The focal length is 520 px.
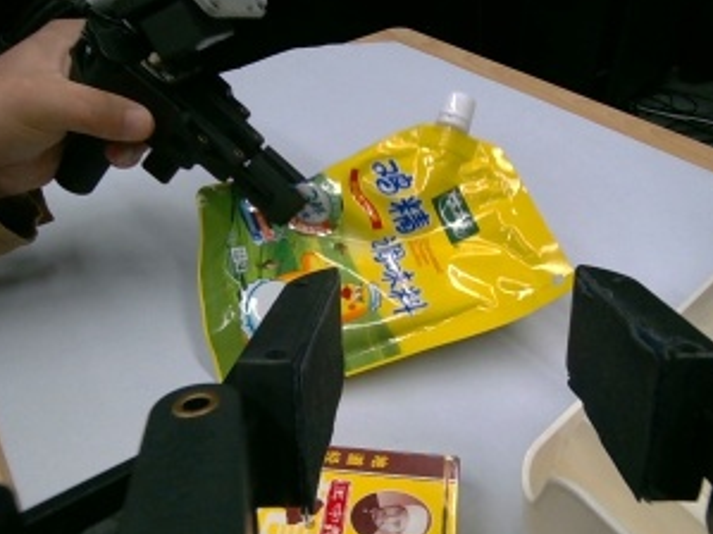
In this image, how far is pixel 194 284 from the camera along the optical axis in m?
0.359

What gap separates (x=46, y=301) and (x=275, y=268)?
0.160 meters

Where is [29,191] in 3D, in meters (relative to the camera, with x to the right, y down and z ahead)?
(-0.199, -0.046, 0.340)

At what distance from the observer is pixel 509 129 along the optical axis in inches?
18.63

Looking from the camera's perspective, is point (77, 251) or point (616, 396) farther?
point (77, 251)

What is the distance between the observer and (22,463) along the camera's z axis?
0.276 metres

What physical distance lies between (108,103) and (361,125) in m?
0.264

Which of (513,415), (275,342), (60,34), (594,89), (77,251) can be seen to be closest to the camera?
(275,342)

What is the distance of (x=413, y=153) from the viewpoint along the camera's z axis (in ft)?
1.009

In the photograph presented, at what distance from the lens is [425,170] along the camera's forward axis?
308 millimetres

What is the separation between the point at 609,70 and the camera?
1560 millimetres

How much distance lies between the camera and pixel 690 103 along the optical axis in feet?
5.940

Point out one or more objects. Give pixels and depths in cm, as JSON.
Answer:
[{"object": "pouch", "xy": [423, 239], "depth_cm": 31.0}, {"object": "box", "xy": [370, 508], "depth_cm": 21.6}]

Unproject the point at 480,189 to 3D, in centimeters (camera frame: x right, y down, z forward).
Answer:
(7.5, -4.7, 30.8)

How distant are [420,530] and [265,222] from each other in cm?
19.6

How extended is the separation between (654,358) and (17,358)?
1.165 ft

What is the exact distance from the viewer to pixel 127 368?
314 millimetres

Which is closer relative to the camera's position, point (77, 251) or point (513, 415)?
point (513, 415)
